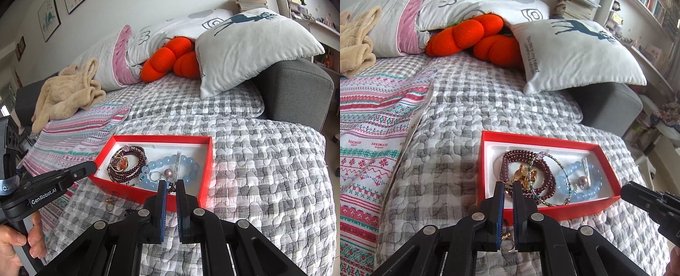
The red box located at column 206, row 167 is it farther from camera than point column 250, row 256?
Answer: Yes.
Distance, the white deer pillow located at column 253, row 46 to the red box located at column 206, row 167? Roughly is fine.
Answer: Approx. 0.32 m.
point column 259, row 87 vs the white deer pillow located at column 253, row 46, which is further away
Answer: Point column 259, row 87.
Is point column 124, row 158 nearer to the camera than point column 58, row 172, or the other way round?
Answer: Point column 58, row 172.
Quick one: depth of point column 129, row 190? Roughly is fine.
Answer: Approx. 0.17 m.
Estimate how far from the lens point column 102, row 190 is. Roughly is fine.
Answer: Approx. 0.22 m.
